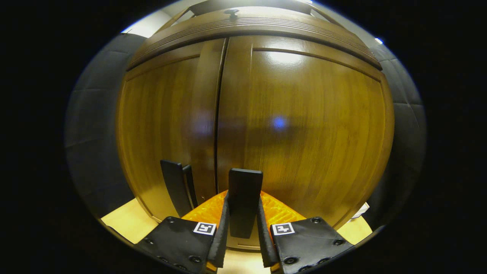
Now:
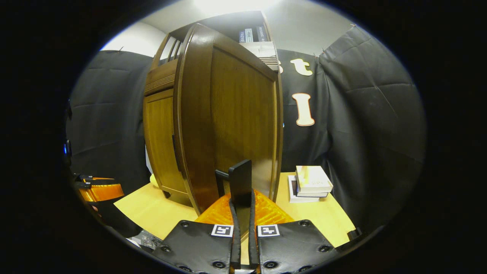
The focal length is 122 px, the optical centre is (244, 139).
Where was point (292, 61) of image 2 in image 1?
hidden
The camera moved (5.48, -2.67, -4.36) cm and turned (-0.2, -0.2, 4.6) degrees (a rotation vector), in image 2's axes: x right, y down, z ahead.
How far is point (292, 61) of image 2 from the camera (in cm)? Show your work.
Match in image 1: hidden, so can't triangulate
Depth ~ 87.9 cm
